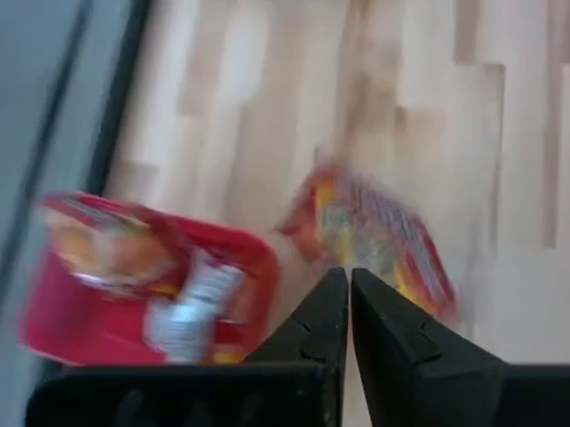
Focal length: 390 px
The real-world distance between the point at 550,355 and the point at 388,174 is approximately one hundred eighty millimetres.
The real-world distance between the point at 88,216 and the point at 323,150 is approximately one hundred ninety-three millimetres.
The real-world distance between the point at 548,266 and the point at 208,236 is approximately two hundred fifty-five millimetres.
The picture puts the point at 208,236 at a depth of two hundred eighty-eight millimetres.
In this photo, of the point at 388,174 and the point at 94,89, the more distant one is the point at 94,89.
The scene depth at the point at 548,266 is two hundred seventy-three millimetres.
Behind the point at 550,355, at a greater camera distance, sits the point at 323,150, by seventy-nine millimetres.
